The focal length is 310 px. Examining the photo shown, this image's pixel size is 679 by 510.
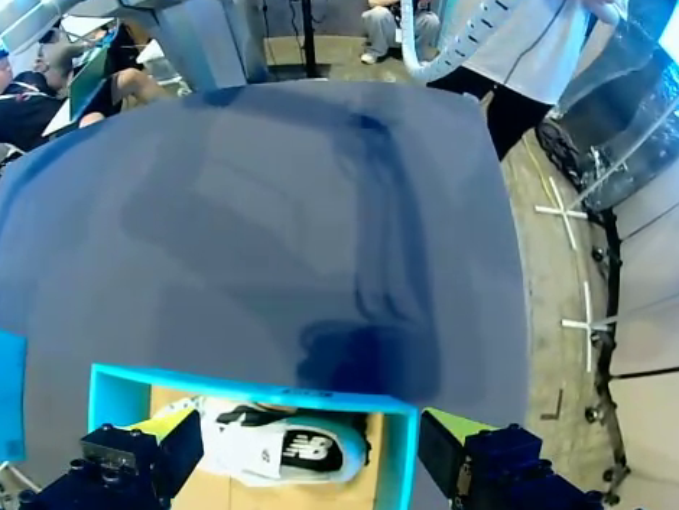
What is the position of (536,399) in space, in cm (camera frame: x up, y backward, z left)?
(-59.4, -103.8, -89.8)

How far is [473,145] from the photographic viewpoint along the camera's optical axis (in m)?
0.562

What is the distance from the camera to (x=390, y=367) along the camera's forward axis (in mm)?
400

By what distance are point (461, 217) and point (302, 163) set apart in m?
0.291

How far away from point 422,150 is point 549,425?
1.317 m

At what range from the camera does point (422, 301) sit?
0.437m

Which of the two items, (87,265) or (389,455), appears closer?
(389,455)

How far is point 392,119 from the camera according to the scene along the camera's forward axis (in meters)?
0.580

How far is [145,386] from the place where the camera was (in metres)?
0.361

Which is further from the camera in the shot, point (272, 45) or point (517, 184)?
point (272, 45)

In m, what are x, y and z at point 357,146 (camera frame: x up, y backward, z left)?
(0.203, -0.548, -0.036)

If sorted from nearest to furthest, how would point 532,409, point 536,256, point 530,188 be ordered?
point 532,409, point 536,256, point 530,188

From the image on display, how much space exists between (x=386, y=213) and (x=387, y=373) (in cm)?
25.0

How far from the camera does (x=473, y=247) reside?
0.472 metres

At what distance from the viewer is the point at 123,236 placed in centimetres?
48.1

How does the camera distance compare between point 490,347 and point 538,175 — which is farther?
point 538,175

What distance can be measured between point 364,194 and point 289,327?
0.815 ft

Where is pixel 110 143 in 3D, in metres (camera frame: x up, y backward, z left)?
(0.315, -0.588, 0.573)

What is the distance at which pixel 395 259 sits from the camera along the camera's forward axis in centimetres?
46.2

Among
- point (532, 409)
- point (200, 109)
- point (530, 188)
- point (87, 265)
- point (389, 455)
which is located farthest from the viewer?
point (530, 188)

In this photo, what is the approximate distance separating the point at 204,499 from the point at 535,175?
2000 millimetres

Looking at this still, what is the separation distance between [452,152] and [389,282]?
0.305 metres

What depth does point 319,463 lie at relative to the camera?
30.2 cm
